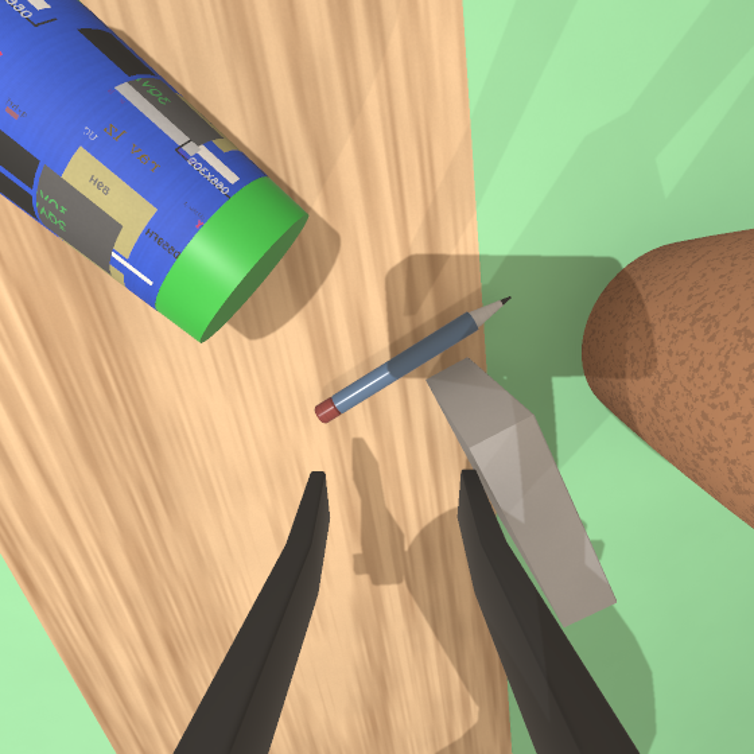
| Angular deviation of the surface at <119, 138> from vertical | 67 deg |
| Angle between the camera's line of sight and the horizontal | 71 deg |
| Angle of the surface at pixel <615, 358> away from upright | 7 deg |
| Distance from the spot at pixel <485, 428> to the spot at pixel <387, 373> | 5.4 cm |
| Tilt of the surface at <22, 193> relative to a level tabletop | 41 deg |
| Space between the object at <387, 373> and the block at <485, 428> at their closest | 0.9 cm |
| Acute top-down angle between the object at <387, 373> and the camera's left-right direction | 32 deg |
